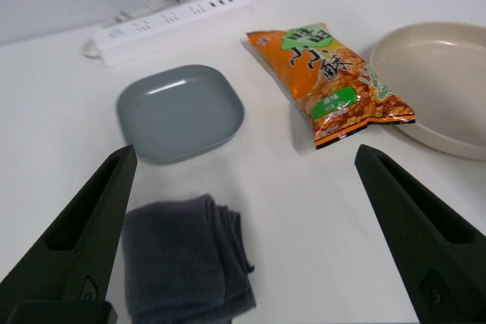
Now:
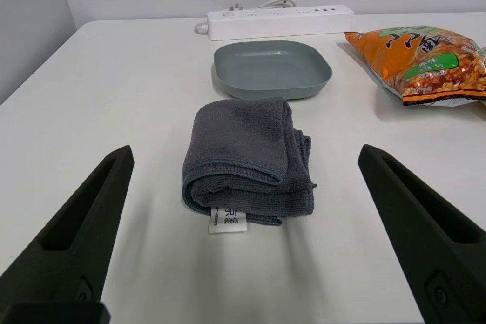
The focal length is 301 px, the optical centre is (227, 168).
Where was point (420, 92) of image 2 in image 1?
[329, 133]
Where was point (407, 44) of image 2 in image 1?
[310, 65]
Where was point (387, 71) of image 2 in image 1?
[296, 90]
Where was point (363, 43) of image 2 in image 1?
[268, 53]
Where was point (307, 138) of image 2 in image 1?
[236, 215]
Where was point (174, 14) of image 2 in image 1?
[52, 30]
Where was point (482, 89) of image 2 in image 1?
[380, 116]
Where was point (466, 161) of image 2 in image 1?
hidden
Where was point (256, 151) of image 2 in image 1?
[192, 278]
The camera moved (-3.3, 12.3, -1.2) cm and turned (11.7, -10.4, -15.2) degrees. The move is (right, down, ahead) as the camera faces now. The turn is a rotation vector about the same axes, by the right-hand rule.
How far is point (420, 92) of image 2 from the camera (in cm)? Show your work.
Same point in image 1: (329, 133)
Lens distortion: small
Without the rotation = (329, 133) rotated by (-11.7, 10.4, 15.2) degrees = (393, 232)
Shift in y = 232 - 92 = 140 px
Pixels from centre = 232 - 168 = 64 px
Depth = (focal length * move down - pixels from centre * move ahead) / shift = (301 * 12.3 - 64 * (-1.2)) / 140 = (3702.3 - (-76.8)) / 140 = 3779.1 / 140 = 27.0 cm
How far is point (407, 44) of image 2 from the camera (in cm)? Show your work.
Same point in image 1: (310, 65)
Lens distortion: small
Without the rotation = (310, 65) rotated by (-11.7, 10.4, 15.2) degrees = (385, 157)
Shift in y = 157 - 44 = 113 px
Pixels from centre = 157 - 168 = -11 px
Depth = (focal length * move down - pixels from centre * move ahead) / shift = (301 * 12.3 - (-11) * (-1.2)) / 113 = (3702.3 - 13.2) / 113 = 3689.1 / 113 = 32.6 cm
